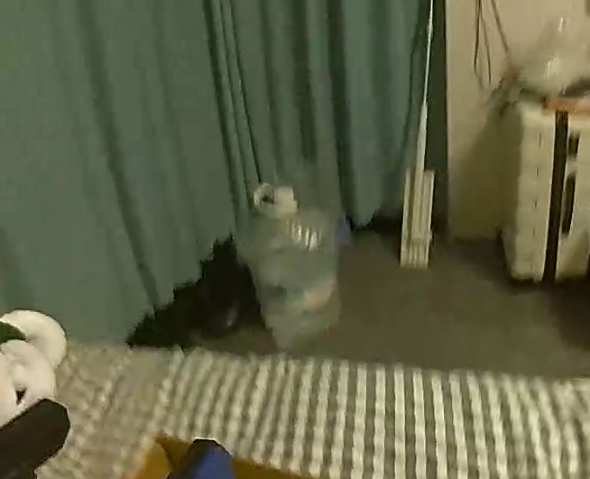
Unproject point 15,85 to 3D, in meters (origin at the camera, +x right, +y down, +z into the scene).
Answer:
(-0.678, -0.371, 1.174)

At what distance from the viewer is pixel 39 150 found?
1.277 metres

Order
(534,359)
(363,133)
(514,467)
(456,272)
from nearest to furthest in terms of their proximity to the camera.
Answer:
1. (514,467)
2. (534,359)
3. (456,272)
4. (363,133)

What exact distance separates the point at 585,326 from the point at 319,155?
116.8 cm

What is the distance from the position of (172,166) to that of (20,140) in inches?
27.80

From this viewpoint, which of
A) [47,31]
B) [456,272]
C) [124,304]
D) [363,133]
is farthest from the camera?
[363,133]

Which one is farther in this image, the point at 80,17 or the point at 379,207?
the point at 379,207

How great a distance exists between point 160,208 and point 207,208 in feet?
1.055

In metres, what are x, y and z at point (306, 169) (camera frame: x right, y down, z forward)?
(0.040, -0.276, 2.195)

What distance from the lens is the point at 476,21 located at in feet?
5.733

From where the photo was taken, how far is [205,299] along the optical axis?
1.889 meters

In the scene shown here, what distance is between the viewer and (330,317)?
5.606 feet

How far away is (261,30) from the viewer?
2.017m

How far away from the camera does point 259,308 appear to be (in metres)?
1.717

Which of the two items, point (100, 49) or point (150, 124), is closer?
point (100, 49)

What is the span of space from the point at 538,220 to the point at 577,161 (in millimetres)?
228

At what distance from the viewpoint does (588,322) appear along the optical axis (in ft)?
5.001

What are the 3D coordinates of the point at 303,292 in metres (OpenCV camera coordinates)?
(0.024, 0.155, 1.633)

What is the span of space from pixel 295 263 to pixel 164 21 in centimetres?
93.4

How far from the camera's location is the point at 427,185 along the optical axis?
1964 millimetres

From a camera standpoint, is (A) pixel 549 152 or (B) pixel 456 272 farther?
(B) pixel 456 272

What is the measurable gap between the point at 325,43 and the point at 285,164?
50.2 centimetres

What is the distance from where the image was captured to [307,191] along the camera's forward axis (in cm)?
218.6
